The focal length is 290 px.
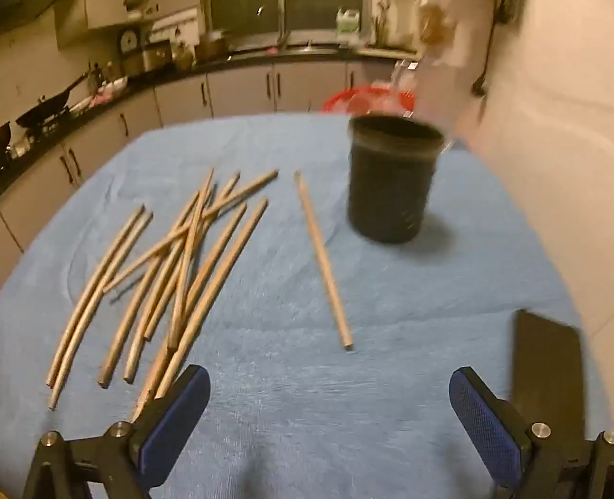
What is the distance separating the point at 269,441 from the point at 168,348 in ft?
0.319

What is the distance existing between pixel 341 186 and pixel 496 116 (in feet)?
1.483

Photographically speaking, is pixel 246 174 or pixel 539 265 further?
pixel 246 174

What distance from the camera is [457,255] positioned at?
25.0 cm

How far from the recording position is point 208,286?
22.7cm

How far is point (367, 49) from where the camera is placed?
1.272 metres

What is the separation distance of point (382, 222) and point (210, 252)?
0.160 metres

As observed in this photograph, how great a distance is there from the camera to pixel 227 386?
0.167 m

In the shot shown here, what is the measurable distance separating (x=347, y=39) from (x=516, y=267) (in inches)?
72.25

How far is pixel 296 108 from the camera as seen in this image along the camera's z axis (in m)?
1.439

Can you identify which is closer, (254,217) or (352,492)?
(352,492)

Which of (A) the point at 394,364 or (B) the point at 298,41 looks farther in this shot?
(B) the point at 298,41

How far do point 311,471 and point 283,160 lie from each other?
1.188 feet

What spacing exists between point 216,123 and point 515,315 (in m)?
0.600

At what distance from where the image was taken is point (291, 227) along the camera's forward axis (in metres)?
0.283

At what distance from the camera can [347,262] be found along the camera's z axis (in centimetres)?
24.5

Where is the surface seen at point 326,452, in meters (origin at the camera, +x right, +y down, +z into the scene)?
(0.009, 0.113, 0.134)

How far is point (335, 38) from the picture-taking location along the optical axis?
1559mm

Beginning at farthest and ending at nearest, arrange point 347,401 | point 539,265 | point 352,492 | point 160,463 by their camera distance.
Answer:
point 539,265 → point 347,401 → point 352,492 → point 160,463

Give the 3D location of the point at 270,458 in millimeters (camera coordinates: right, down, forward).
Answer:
(-23, 116, 132)

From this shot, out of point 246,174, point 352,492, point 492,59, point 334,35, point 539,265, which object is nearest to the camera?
point 352,492

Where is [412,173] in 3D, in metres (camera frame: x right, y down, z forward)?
(0.086, -0.065, 0.225)

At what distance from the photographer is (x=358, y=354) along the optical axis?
7.15 inches
